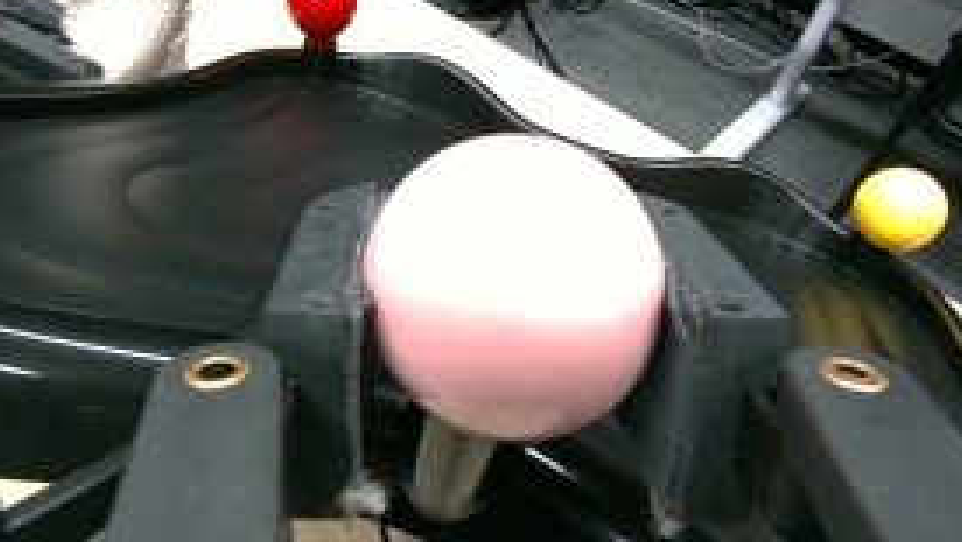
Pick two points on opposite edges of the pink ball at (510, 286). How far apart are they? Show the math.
Physical span ≈ 3.2 cm
Opposite edges: (369, 286), (662, 286)
Span in the image = 662 − 369 = 293 px
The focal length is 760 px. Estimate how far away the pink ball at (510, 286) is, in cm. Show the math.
Distance from the camera = focal length × physical span ÷ span in the image = 760 × 3.2 ÷ 293 = 8.3 cm
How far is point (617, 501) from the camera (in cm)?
9.6
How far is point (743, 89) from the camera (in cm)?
176.9
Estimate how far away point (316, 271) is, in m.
0.083
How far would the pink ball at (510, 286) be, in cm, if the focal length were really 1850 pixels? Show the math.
Distance from the camera = focal length × physical span ÷ span in the image = 1850 × 3.2 ÷ 293 = 20.2 cm
